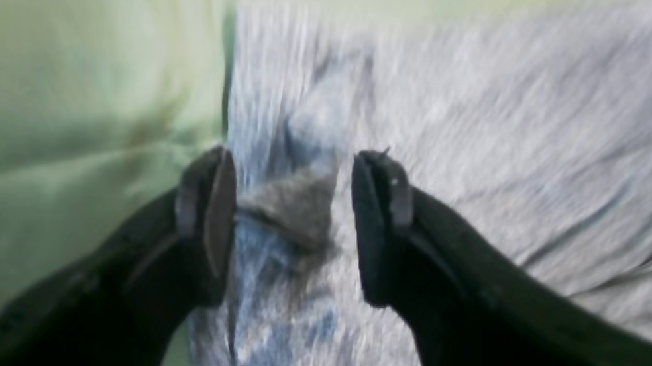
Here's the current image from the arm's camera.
[INFO] the surface at [184, 73] distance from lens (millimetres): 148
[INFO] real distance the surface at [184, 73] to the surface at [326, 51] (millimetres): 61
[INFO] estimated depth of the surface at [628, 100] (millimetres): 206
[INFO] the surface at [120, 149] to the surface at [289, 168] straight line (millimetres): 71
[INFO] closer: the surface at [289, 168] or the surface at [476, 45]: surface at [289, 168]
[INFO] the surface at [326, 51] observed depth (millimetres): 162
[INFO] distance from camera to the surface at [120, 149] (millimetres): 145
